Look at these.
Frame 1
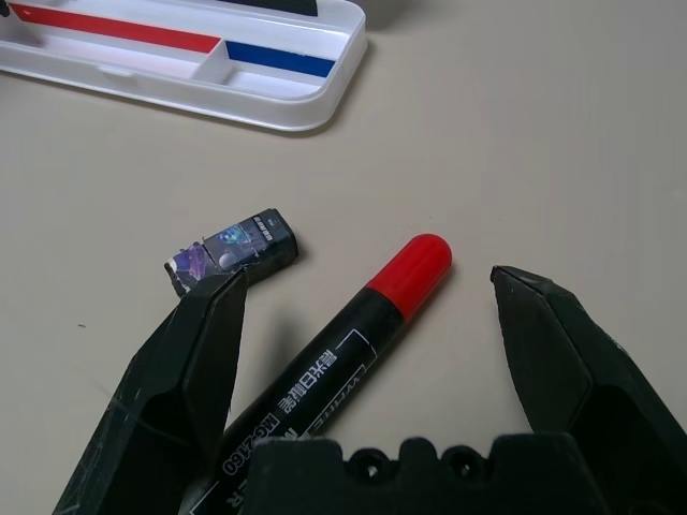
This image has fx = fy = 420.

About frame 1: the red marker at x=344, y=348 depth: 11.4 cm
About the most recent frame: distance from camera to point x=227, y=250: 13.8 cm
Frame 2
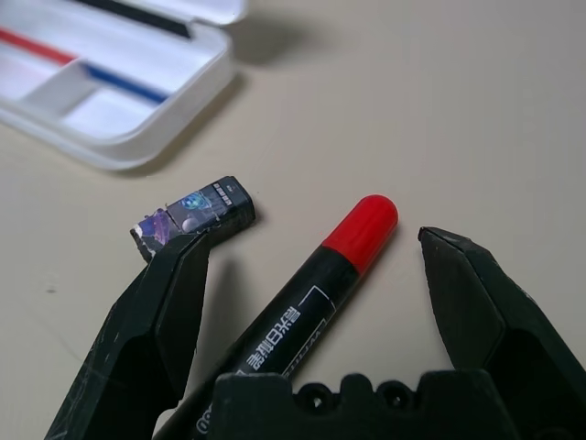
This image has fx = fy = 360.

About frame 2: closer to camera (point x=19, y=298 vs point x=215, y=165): point x=19, y=298
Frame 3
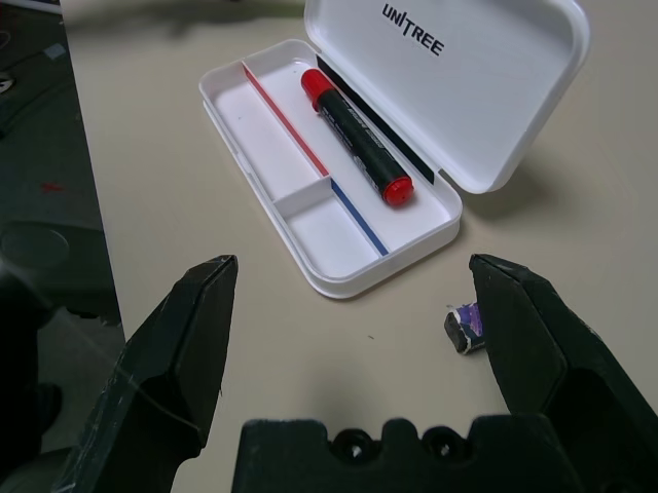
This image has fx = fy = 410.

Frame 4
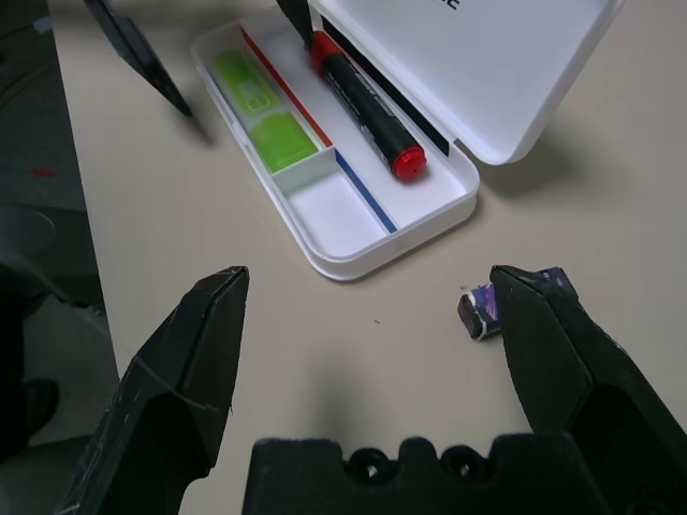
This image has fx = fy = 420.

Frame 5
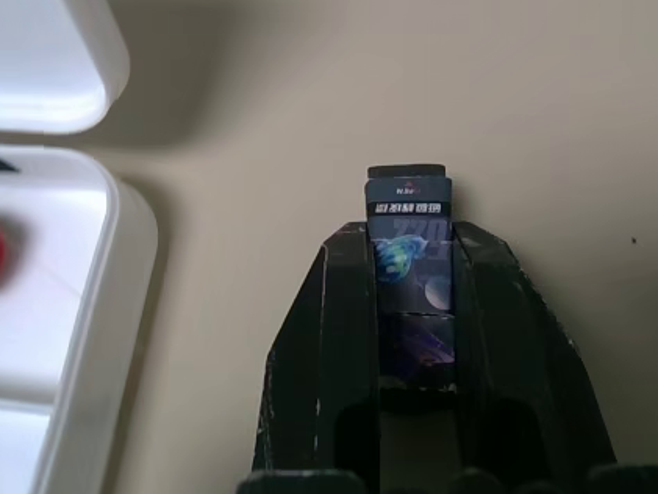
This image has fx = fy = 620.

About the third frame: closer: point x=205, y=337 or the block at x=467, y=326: point x=205, y=337
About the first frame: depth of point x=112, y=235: 15.4 cm
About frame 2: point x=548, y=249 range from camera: 12.8 cm
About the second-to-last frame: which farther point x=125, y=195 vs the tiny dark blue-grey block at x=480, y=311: point x=125, y=195
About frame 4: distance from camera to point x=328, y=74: 23.3 cm
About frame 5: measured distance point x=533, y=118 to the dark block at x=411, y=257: 4.4 cm
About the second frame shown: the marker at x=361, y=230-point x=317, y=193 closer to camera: the marker at x=361, y=230
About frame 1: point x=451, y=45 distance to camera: 22.2 cm
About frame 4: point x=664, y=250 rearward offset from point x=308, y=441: 11.1 cm
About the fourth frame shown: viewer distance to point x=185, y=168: 22.4 cm
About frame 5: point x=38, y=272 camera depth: 12.4 cm
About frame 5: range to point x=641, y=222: 11.1 cm
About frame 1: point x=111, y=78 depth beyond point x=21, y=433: 6.9 cm
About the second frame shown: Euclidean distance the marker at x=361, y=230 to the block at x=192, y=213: 5.9 cm
